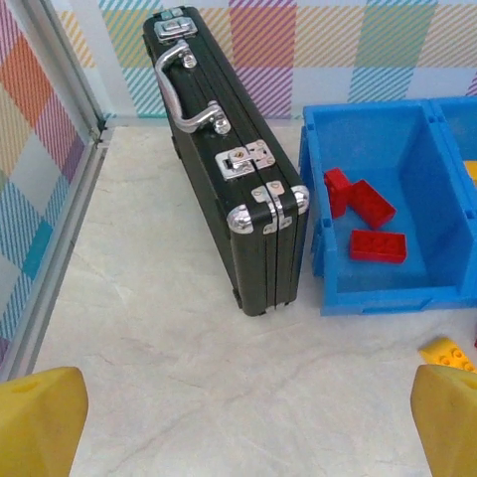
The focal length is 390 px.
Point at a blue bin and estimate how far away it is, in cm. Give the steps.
Position in the image: (407, 148)
Edges: (431, 100), (443, 308)
Apparent size = √((443 − 431)² + (308 − 100)²) = 208 px
Real size ≈ 24.6 cm
Depth = focal length × real size / apparent size = 390 × 24.6 / 208 = 46.1 cm
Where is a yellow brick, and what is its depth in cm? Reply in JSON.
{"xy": [443, 352], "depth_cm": 40.8}
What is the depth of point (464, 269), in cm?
38.8
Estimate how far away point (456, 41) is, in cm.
52.1
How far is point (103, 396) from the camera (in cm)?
42.2
